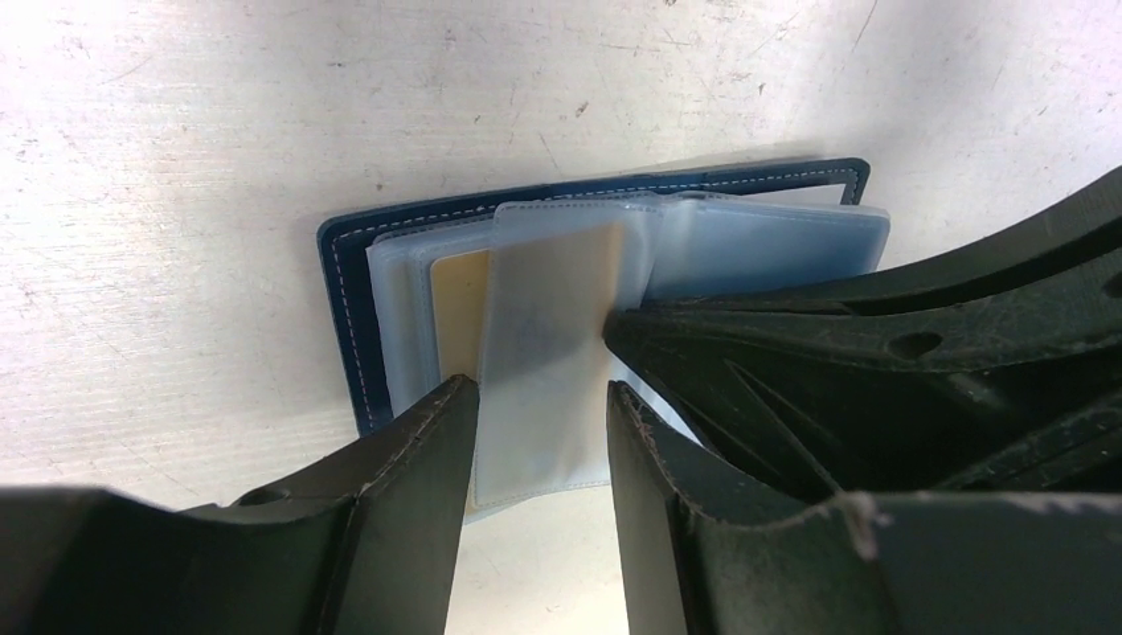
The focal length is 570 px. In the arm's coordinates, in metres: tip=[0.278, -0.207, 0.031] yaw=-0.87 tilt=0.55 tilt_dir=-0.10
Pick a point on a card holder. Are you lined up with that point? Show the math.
Card holder: pixel (348, 232)
Where the gripper would land: (516, 356)
Error right in the picture ≈ -0.038 m
Error up in the picture ≈ 0.041 m
Picture right, in the arm's axes = (cos(yaw), sin(yaw)) = (cos(-0.87), sin(-0.87)) = (0.645, -0.764)
Picture up, in the arm's axes = (-sin(yaw), cos(yaw)) = (0.764, 0.645)
Move = error right * picture right + error up * picture up = -0.038 * (0.645, -0.764) + 0.041 * (0.764, 0.645) = (0.007, 0.055) m
Target = tip + move = (0.278, -0.207) + (0.007, 0.055) = (0.285, -0.152) m
Distance to move = sqrt(0.007^2 + 0.055^2) = 0.055 m
Lined up (within 0.02 m)? 0.055 >= 0.02, so no
